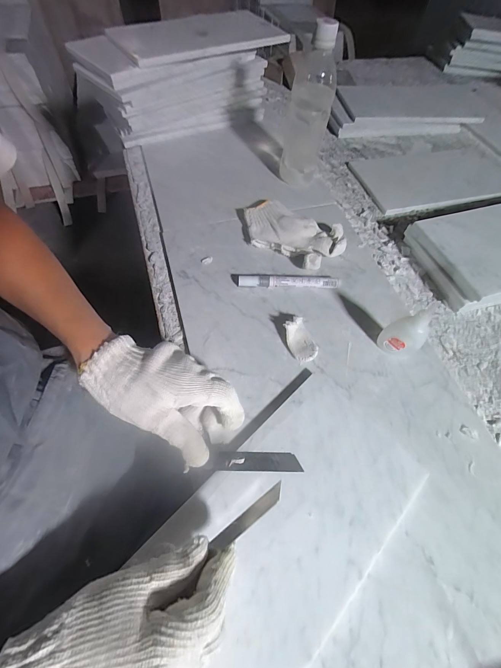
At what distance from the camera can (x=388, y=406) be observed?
1.137 feet

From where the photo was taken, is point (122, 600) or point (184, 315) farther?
point (184, 315)

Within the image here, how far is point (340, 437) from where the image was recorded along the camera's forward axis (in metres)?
0.317

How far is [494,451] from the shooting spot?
0.333m

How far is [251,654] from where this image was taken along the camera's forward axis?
0.743 feet

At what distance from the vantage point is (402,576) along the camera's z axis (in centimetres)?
26.7

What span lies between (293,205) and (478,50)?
93.3 centimetres

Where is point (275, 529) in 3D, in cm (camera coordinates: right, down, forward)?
(2.3, 17.6, 26.8)

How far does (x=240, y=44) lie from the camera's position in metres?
0.556

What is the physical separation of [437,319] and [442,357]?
0.205ft

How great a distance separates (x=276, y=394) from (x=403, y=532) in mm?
178

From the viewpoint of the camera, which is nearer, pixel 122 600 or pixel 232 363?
pixel 122 600

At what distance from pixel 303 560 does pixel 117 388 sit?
219 millimetres

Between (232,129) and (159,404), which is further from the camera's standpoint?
(232,129)

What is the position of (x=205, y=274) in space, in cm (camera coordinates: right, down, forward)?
(-6.4, -8.5, 42.7)

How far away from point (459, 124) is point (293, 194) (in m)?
0.508

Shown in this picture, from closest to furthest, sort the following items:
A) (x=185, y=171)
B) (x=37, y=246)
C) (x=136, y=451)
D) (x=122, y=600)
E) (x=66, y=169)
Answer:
(x=122, y=600)
(x=37, y=246)
(x=136, y=451)
(x=185, y=171)
(x=66, y=169)

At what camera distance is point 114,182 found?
4.913 ft

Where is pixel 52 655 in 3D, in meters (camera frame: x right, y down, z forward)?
(-0.110, 0.178, 0.164)

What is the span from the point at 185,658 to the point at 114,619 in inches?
1.88

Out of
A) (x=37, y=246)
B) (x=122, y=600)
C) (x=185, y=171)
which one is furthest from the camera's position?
(x=185, y=171)

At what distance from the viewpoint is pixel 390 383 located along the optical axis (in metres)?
0.360

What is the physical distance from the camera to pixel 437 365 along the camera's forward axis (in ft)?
1.252
